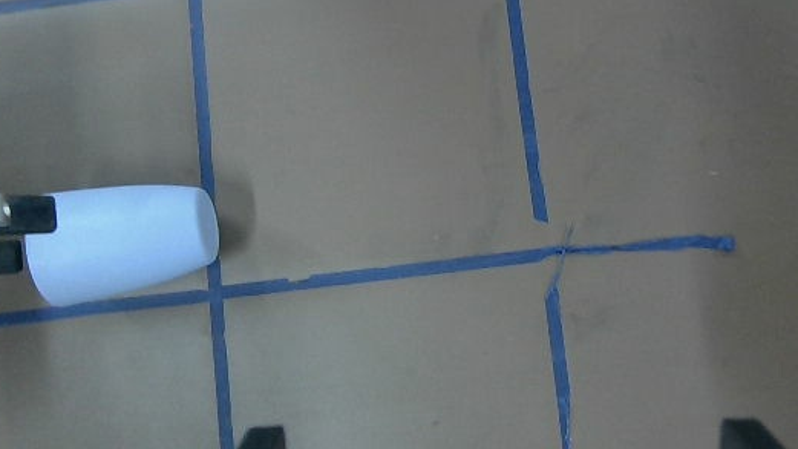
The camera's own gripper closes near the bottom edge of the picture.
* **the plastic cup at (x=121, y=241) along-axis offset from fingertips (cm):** 30.1
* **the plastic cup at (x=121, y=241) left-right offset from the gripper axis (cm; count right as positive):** -22.6
